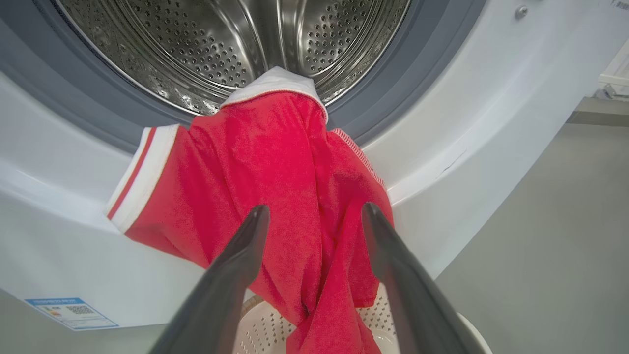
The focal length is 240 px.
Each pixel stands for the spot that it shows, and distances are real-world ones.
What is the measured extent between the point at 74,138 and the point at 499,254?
817 mm

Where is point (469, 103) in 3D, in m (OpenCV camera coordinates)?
(0.136, -0.073, 0.205)

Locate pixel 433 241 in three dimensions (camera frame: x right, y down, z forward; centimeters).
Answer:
(15.2, 7.0, 30.2)

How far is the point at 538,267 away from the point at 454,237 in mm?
494

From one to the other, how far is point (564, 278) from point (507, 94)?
664 mm

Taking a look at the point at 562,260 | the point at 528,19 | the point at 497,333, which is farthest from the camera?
the point at 562,260

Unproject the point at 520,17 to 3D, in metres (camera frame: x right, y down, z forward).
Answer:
(0.151, -0.124, 0.163)

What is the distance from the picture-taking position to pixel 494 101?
0.20 m

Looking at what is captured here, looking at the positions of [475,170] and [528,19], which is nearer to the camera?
[528,19]

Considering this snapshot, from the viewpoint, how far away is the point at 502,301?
491 millimetres

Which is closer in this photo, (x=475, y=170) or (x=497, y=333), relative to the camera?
(x=475, y=170)

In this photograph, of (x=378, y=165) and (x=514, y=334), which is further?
(x=514, y=334)

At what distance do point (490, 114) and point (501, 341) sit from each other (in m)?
0.47

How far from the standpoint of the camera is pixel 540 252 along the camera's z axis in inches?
23.91

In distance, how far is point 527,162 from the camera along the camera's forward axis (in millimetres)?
222

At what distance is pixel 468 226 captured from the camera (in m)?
0.28

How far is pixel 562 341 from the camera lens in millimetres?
441

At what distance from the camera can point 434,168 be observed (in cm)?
24.3

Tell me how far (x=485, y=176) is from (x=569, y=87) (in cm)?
9.8

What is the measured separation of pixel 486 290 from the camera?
1.660 ft

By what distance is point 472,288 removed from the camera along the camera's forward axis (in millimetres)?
502

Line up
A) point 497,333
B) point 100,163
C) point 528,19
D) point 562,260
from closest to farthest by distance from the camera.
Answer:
point 528,19, point 100,163, point 497,333, point 562,260

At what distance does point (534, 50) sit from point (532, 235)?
0.71 metres
